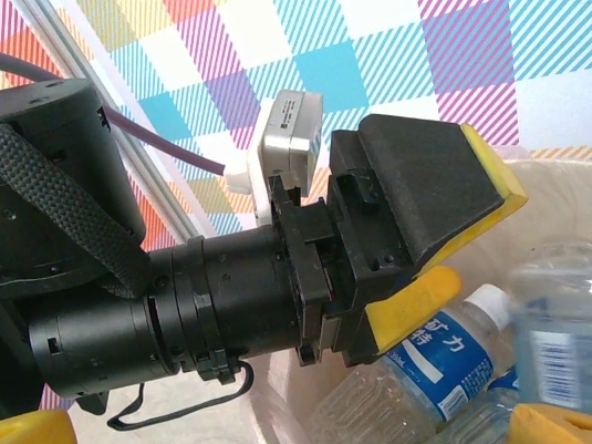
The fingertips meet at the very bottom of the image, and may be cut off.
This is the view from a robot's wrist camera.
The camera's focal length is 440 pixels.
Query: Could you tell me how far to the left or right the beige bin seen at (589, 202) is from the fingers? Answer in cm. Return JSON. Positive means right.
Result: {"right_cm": 19.7}
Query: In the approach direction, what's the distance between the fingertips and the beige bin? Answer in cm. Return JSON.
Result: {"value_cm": 20.3}
